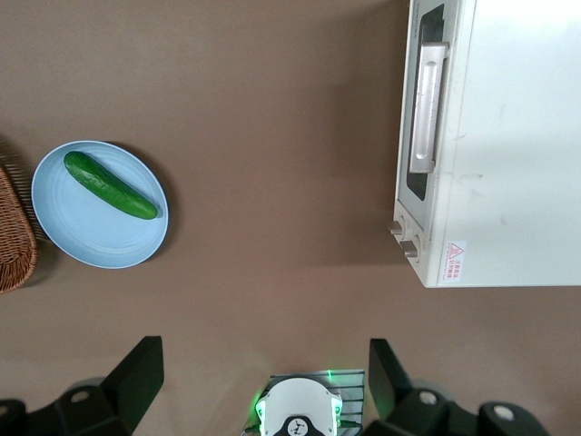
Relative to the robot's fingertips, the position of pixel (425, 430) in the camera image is lower.
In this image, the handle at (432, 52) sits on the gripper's right.
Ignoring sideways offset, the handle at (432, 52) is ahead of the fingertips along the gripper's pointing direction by 8.6 inches.
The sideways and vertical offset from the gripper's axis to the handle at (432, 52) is 5.8 inches to the right and 7.6 inches up.
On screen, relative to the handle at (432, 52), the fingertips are lower.
